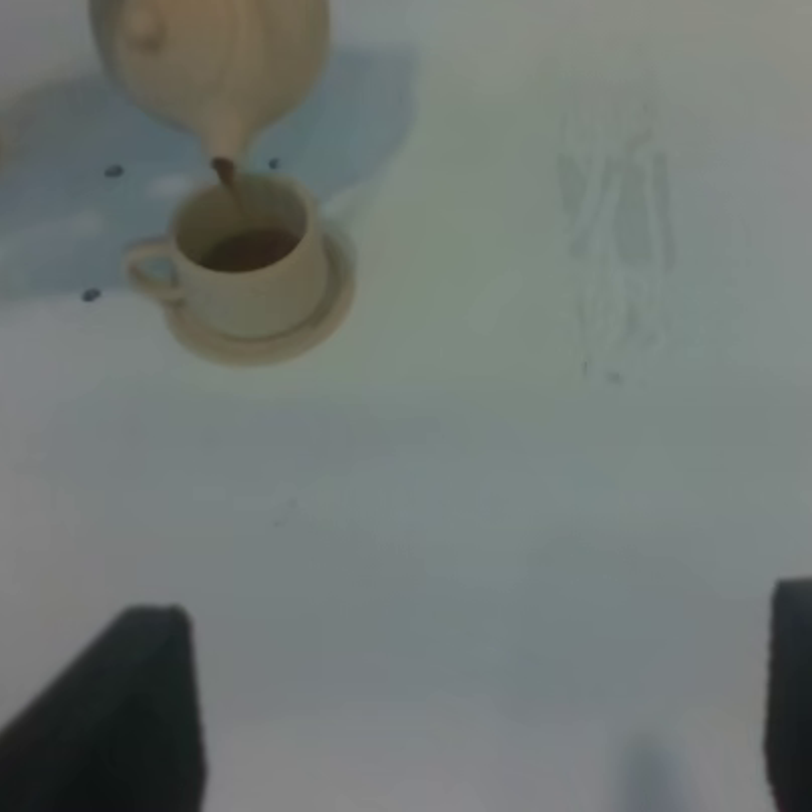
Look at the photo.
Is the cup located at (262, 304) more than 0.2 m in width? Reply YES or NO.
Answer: NO
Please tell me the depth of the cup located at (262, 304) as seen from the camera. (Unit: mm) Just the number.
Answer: 435
